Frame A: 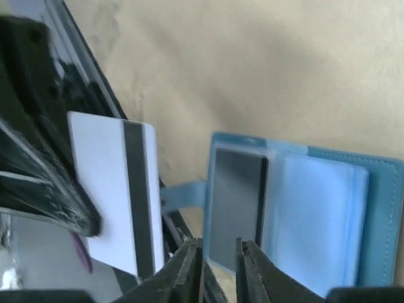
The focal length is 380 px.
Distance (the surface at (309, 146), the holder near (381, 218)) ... 0.059 m
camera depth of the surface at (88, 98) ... 0.513 m
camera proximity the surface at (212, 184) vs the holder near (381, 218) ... the holder near (381, 218)
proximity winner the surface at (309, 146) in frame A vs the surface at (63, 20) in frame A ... the surface at (309, 146) in frame A
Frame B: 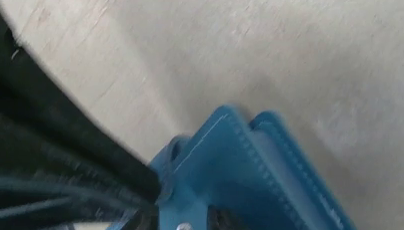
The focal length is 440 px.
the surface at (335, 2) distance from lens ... 0.141 m
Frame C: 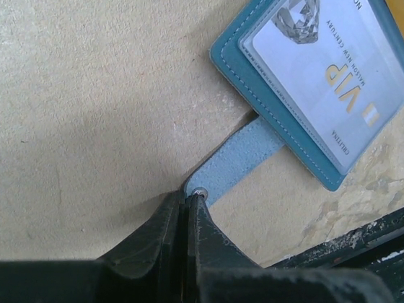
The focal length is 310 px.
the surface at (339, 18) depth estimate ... 0.129 m
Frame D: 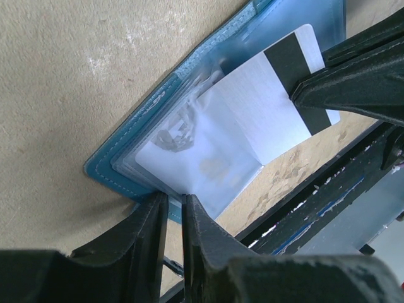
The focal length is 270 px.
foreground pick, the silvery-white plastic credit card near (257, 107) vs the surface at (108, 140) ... the surface at (108, 140)
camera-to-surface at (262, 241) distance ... 0.291 m
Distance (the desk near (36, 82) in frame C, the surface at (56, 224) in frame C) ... 0.064 m
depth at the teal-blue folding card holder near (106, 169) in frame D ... 0.120 m
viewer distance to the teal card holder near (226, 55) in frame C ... 0.118 m
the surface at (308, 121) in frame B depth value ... 0.153 m
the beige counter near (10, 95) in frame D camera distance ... 0.084 m
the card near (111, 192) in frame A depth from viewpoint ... 0.192 m
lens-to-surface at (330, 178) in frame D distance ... 0.308 m
